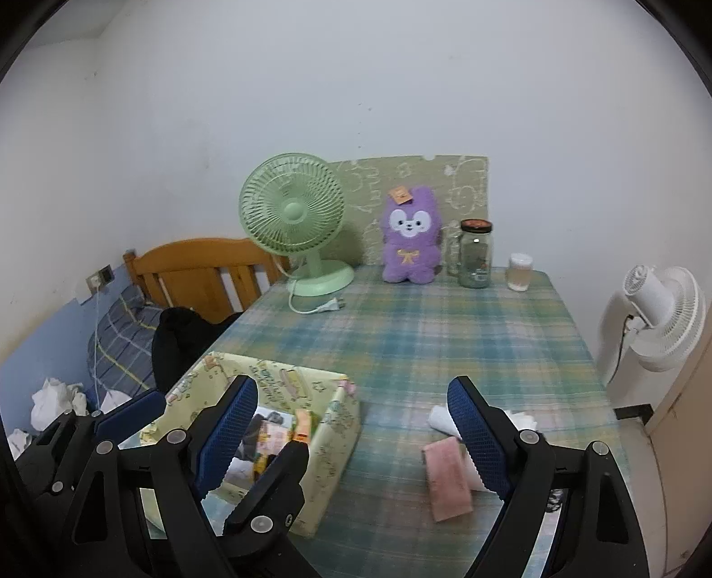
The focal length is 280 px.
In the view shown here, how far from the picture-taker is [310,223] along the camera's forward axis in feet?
1.75

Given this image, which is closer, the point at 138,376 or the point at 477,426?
the point at 477,426

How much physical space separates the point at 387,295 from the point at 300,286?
21.1 centimetres

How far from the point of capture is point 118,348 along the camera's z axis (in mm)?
780

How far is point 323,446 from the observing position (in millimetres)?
207

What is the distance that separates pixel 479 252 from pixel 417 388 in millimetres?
328

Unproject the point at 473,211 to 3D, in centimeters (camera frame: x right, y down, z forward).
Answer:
(28.4, -19.1, 61.4)

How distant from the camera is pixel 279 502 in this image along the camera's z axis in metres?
0.07

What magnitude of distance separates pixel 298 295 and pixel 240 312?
44.7 cm

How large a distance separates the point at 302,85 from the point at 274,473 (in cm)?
76.4

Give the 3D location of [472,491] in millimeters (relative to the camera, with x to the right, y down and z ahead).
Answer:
(124, 209, 214)

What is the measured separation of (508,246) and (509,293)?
15.1cm

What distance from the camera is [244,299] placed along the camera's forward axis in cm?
92.8

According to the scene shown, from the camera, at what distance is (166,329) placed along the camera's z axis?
77.6cm

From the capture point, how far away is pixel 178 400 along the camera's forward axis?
0.861ft

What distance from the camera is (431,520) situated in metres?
0.20

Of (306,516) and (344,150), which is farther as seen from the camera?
(344,150)

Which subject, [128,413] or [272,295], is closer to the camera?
[128,413]

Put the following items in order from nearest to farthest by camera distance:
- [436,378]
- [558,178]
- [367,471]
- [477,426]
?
[477,426] < [367,471] < [436,378] < [558,178]

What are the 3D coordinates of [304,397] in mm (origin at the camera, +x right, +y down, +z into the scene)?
(-59, 124, 297)

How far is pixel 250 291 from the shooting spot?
89.9 centimetres

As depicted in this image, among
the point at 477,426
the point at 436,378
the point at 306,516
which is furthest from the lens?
the point at 436,378

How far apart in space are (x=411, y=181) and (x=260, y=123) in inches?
17.24
